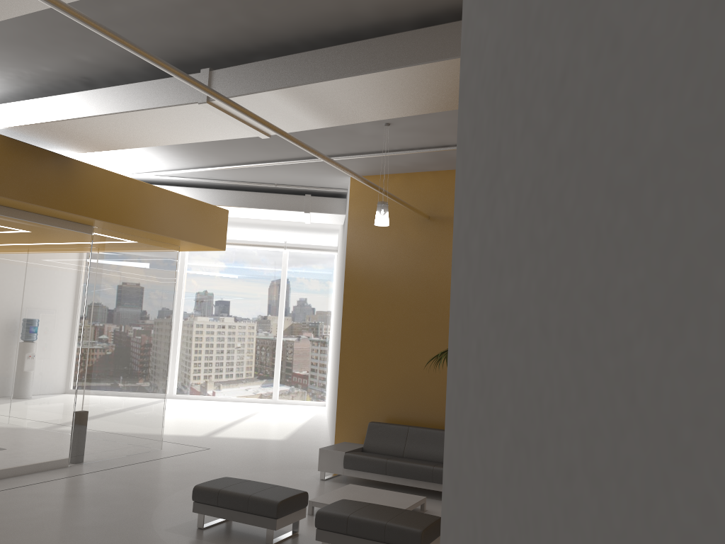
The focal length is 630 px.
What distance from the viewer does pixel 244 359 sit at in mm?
17558

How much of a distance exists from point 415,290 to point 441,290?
0.41 m

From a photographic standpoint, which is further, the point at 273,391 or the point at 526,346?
the point at 273,391

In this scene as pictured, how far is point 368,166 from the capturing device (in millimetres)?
9415

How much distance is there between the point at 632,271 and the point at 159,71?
6.42 meters

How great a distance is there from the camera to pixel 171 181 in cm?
1109

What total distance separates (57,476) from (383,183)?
19.8ft

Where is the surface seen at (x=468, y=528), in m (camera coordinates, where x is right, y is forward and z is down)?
(0.24, 1.43, 0.58)

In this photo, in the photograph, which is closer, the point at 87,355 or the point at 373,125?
the point at 373,125

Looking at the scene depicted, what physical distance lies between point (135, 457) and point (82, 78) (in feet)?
18.0

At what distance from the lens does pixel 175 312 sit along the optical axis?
17551 mm

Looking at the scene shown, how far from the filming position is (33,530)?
19.0 ft

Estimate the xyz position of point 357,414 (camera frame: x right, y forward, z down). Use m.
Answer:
(-0.08, 9.51, 2.15)

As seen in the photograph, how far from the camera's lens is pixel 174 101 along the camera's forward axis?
594 centimetres

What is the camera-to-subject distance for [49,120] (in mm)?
6698

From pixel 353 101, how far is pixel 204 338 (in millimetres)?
13118

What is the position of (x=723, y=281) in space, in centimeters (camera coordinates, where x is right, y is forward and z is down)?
(33, 58, 1)

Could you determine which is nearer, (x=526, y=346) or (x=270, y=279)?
(x=526, y=346)

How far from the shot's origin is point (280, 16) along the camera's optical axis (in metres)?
5.12

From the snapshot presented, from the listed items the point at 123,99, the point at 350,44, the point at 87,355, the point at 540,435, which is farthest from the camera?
the point at 87,355

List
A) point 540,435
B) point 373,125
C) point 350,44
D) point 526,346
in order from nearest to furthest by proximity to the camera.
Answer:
point 540,435 → point 526,346 → point 350,44 → point 373,125

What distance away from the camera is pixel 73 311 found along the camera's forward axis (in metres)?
8.53

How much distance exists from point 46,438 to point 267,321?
9680mm
